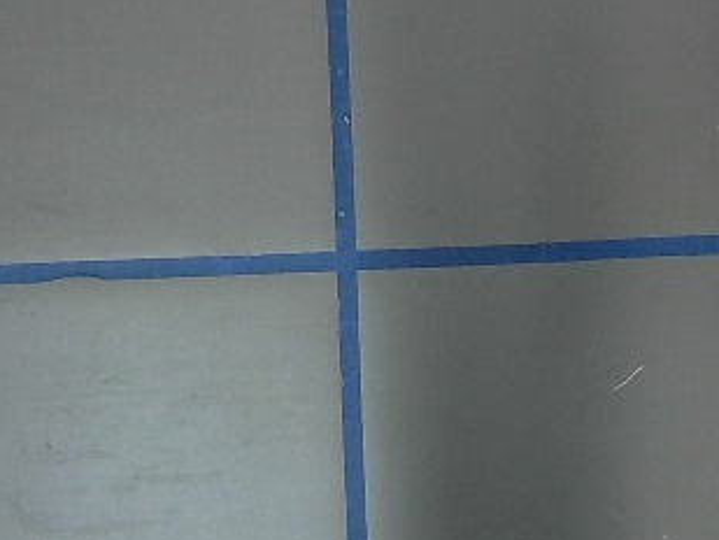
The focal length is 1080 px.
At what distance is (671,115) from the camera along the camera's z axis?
0.541 meters

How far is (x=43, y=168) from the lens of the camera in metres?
0.543

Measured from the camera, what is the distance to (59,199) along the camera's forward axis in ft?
1.783

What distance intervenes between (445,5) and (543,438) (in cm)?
22.3

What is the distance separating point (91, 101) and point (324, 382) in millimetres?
180

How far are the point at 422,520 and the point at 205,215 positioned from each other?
0.622 feet

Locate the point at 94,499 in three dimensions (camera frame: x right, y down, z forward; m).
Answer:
(-0.134, 0.116, 0.546)

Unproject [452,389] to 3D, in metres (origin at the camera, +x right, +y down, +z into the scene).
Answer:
(0.047, 0.061, 0.544)

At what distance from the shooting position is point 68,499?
0.546 meters

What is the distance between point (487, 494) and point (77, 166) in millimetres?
263

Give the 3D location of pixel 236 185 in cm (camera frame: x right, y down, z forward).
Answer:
(-6.1, -4.2, 54.3)

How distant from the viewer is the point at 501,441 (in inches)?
21.44

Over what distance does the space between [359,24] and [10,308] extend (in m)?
0.224

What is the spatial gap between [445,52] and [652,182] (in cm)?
12.3

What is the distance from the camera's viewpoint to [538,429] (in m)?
0.544

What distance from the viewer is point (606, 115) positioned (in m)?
0.541

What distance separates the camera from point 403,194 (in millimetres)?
543

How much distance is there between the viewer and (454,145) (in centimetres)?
54.2
